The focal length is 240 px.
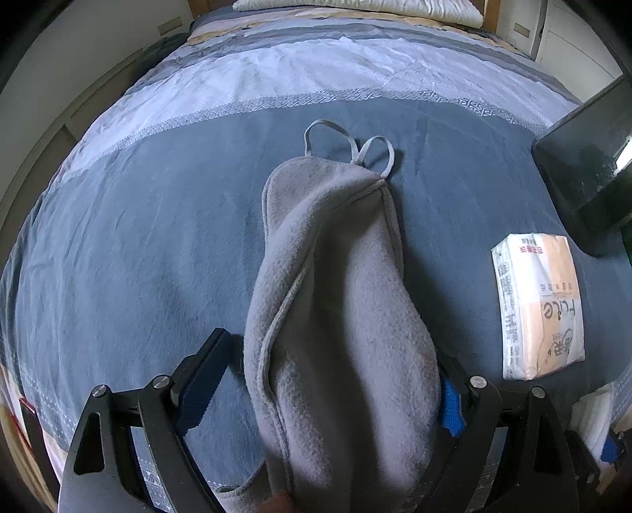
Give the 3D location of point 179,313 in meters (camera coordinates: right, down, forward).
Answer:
(-0.073, 0.024, 0.115)

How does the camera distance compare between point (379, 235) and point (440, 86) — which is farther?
point (440, 86)

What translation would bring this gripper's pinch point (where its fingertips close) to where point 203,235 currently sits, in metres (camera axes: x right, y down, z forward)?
(-0.067, -0.054, 0.003)

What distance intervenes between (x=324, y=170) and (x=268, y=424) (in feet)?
0.430

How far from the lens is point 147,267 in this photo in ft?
0.420

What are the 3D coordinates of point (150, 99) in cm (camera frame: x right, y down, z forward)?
(-29.3, -29.9, 27.7)

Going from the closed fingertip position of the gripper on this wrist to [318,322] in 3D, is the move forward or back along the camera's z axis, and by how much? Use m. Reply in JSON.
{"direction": "back", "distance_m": 0.037}

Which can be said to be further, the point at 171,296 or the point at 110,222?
the point at 110,222

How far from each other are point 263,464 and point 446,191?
0.594 ft

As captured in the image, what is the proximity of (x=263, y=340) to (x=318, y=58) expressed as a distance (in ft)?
1.196

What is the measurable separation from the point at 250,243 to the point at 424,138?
0.149 m

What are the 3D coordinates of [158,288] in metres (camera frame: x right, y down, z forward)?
(-0.092, 0.011, 0.122)

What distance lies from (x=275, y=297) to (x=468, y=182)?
0.145m

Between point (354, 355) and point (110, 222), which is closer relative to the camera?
point (354, 355)

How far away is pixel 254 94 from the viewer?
0.209 m

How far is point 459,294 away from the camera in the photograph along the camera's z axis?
0.107m

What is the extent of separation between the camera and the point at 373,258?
98 mm

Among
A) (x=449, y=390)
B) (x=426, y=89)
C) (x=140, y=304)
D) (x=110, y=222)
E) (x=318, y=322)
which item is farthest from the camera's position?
(x=426, y=89)

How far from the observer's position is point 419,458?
60 millimetres

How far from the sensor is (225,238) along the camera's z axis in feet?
0.432

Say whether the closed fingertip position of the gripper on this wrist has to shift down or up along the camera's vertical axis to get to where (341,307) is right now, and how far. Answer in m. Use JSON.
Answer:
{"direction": "up", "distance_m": 0.020}

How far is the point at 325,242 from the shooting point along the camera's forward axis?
0.341 feet

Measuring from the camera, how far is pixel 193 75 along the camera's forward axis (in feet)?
0.961

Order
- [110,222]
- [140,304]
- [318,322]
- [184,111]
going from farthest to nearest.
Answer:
[184,111] → [110,222] → [140,304] → [318,322]

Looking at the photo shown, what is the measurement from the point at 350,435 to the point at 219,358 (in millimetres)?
63

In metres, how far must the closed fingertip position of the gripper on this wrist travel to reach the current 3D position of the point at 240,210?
0.084

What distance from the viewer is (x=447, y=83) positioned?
0.670ft
